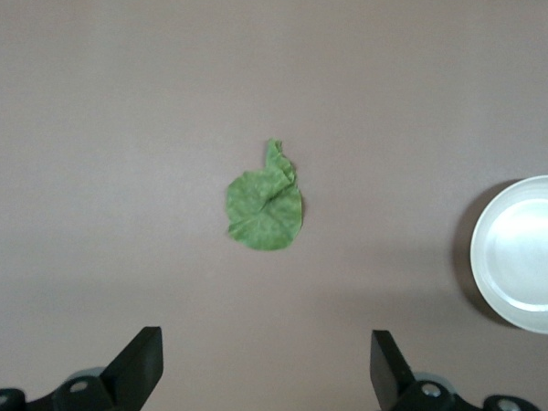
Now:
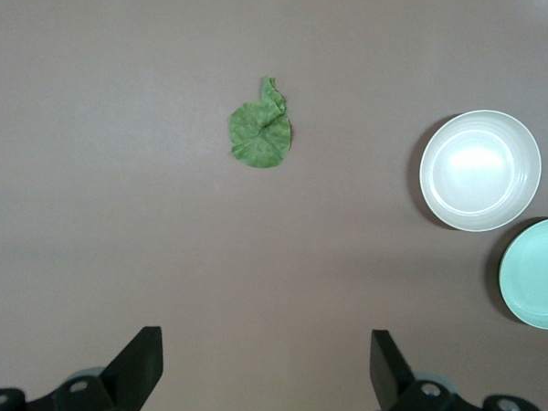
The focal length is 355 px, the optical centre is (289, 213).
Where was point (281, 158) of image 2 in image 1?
[291, 238]
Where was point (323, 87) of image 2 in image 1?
[342, 150]
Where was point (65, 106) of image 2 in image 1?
[30, 178]
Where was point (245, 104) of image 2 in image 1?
[245, 173]
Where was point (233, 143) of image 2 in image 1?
[230, 221]
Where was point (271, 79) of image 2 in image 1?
[277, 143]
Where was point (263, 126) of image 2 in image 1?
[268, 199]
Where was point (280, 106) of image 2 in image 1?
[289, 175]
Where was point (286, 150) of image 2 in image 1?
[296, 228]
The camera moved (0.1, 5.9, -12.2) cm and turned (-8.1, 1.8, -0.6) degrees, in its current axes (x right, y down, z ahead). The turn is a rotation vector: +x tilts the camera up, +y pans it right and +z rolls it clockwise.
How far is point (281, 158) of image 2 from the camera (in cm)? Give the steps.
In image 1: (291, 238)
Lens distortion: small
Corrected for the turn = (291, 238) rotated by (8.1, -1.8, 0.6) degrees = (280, 188)
Parallax in y = 188 - 158 = 30 px
Pixels from centre = 188 - 213 = -25 px
Depth = (focal length * move down - pixels from centre * move ahead) / parallax = (355 * 5.9 - (-25) * (-12.2)) / 30 = (2094.5 - 305) / 30 = 1789.5 / 30 = 59.6 cm
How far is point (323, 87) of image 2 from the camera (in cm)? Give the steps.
In image 1: (342, 150)
Lens distortion: small
Corrected for the turn = (342, 150) rotated by (8.1, -1.8, 0.6) degrees = (333, 97)
Parallax in x = 333 - 323 = 10 px
Pixels from centre = 333 - 289 = 44 px
Depth = (focal length * move right - pixels from centre * move ahead) / parallax = (355 * 0.1 - 44 * (-12.2)) / 10 = (35.5 - (-536.8)) / 10 = 572.3 / 10 = 57.2 cm
